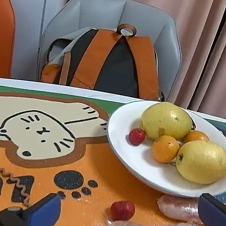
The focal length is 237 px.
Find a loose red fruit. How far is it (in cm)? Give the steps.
Pixel: (122, 210)
Endpoints: (110, 210), (135, 210)
Size in pixels = 135 − 110 = 25 px
Actual size ≈ 2.7 cm
Depth = focal length × actual size ÷ size in pixels = 237 × 2.7 ÷ 25 = 25.6 cm
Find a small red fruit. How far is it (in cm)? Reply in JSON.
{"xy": [136, 136], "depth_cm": 35.1}
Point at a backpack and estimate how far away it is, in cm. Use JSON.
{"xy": [107, 61], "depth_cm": 67.3}
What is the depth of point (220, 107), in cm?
180.8
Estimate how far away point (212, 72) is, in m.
1.570
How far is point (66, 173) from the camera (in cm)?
29.2
